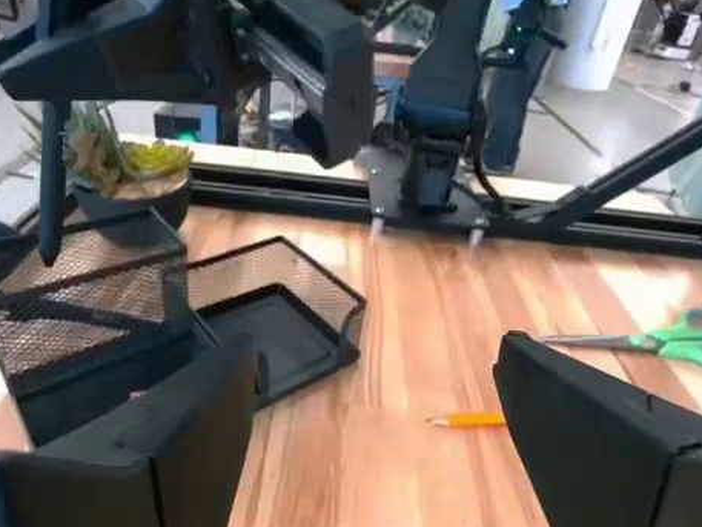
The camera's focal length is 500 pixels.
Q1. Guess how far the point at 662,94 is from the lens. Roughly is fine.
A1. The camera is 446 cm from the point at 662,94.

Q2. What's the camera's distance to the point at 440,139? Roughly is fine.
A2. Close to 50 cm.

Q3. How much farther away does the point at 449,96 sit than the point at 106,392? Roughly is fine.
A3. Roughly 20 cm.

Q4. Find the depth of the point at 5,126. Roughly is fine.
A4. Maybe 276 cm.

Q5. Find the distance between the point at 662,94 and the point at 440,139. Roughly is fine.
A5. Looks like 497 cm.

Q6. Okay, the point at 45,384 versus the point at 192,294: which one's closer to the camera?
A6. The point at 45,384 is nearer.

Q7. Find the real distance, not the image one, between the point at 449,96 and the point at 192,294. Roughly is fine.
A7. Around 30 cm.

